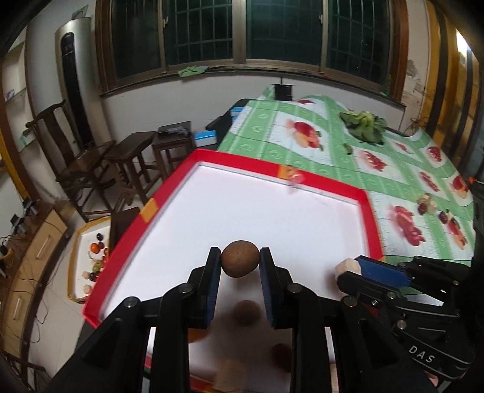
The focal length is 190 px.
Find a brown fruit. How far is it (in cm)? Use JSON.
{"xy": [241, 254], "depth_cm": 11.5}
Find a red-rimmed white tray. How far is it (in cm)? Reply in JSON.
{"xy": [313, 224], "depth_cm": 20.9}
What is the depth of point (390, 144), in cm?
43.7
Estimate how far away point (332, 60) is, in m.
1.004
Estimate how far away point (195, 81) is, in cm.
113.8
